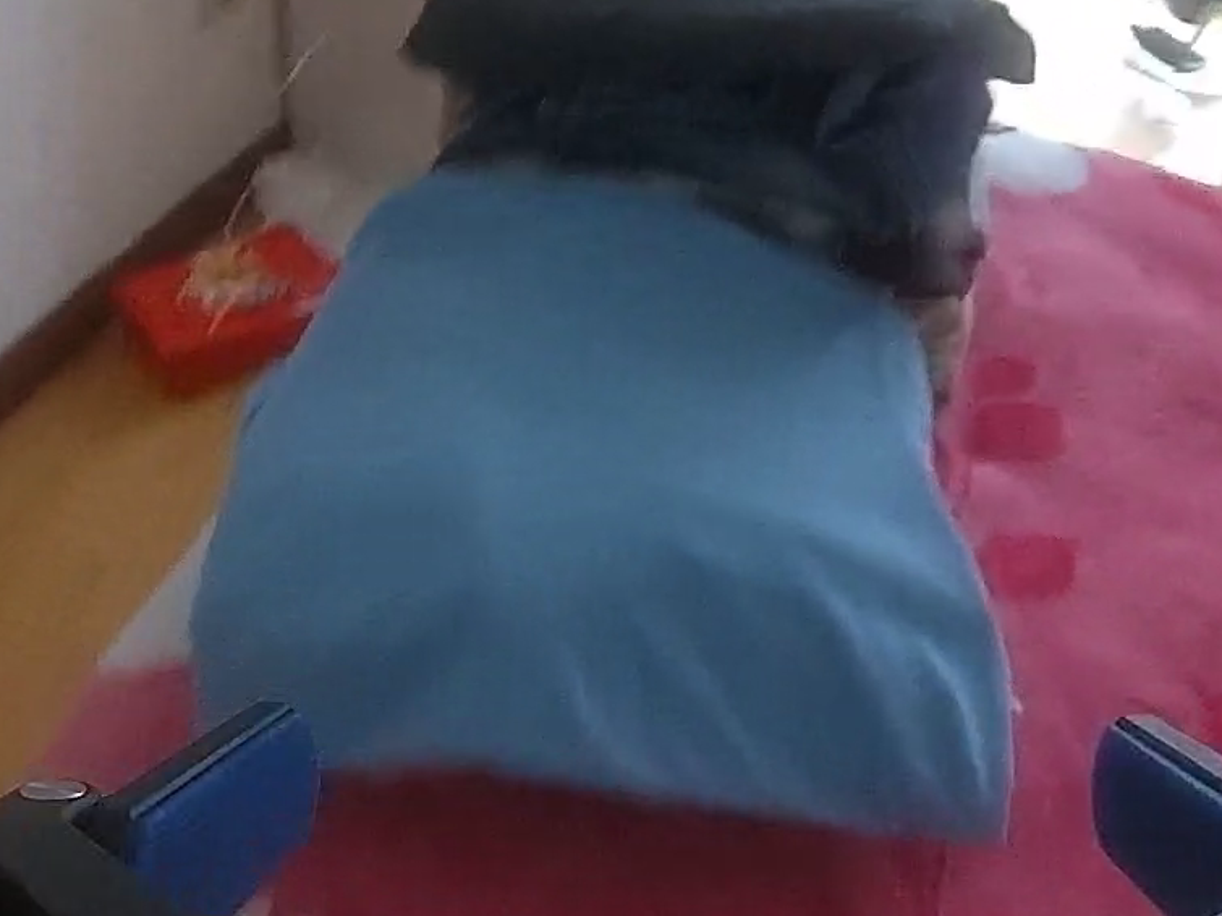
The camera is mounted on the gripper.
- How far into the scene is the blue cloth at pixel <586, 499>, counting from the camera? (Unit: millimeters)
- 286 mm
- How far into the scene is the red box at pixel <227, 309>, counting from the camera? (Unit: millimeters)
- 1172 mm
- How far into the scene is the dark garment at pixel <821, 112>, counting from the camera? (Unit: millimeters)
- 408 mm
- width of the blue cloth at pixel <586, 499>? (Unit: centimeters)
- 18.7 cm
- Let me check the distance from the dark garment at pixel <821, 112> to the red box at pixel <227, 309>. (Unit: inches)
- 36.8 in
